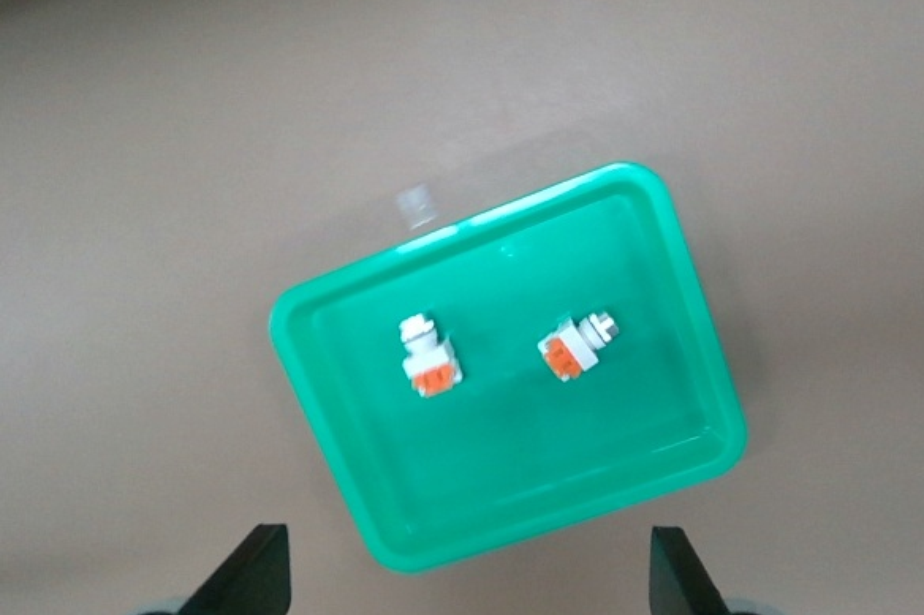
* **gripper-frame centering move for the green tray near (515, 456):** right by 1.3 cm, down by 10.1 cm
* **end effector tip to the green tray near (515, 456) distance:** 38.6 cm
